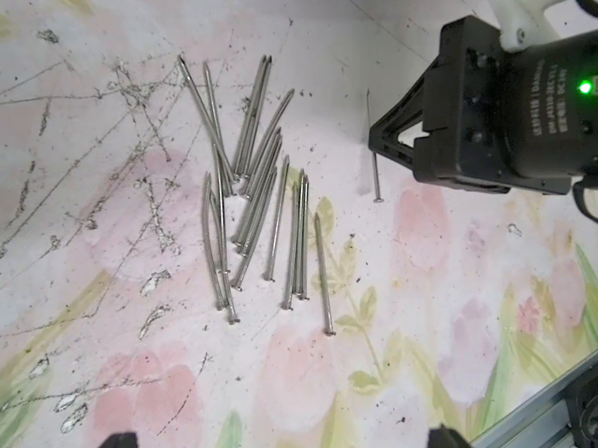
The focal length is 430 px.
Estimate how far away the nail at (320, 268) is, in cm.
26.7
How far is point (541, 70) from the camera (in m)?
0.177
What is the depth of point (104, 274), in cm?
22.5
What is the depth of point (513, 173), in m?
0.201
